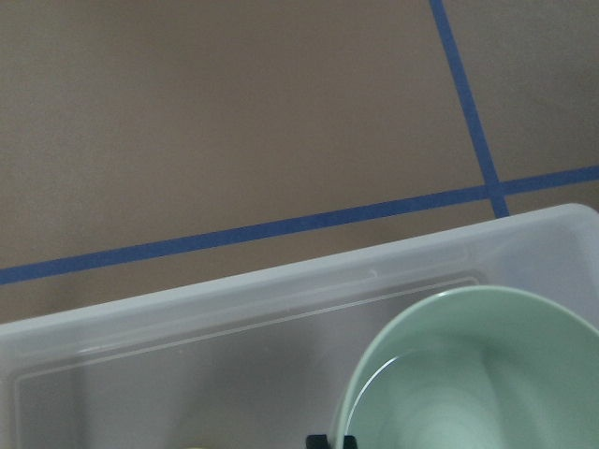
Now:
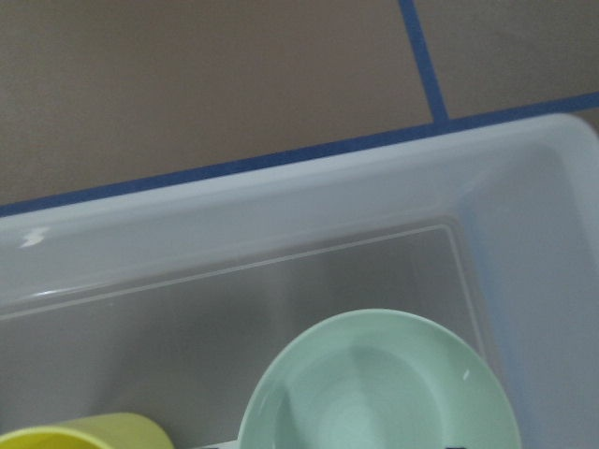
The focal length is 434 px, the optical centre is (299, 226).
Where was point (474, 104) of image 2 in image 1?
[521, 168]
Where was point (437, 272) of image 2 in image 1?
hidden
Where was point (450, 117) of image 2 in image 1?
[500, 180]
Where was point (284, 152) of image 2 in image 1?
[352, 209]
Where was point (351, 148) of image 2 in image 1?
[411, 206]
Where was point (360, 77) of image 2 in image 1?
[419, 142]
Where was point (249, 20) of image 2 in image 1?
[321, 90]
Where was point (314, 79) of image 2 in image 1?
[377, 143]
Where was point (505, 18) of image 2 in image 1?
[550, 89]
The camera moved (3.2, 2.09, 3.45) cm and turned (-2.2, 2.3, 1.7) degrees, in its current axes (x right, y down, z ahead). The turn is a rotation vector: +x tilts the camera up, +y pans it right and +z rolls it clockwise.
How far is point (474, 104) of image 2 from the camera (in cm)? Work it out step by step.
In image 1: (521, 168)
Lens distortion: small
Without the rotation = (521, 168) rotated by (2.2, -2.3, -1.7) degrees = (499, 146)
Parallax in y = 146 − 104 = 42 px
Pixels from centre = 146 − 226 = -80 px
Depth = (focal length × move down − pixels from centre × move ahead) / parallax = (434 × 2.09 − (-80) × 3.45) / 42 = (907.06 − (-276)) / 42 = 1183.06 / 42 = 28.2 cm
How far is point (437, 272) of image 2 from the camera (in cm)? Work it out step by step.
In image 1: hidden, so can't triangulate
Depth by eye ≈ 25.2 cm
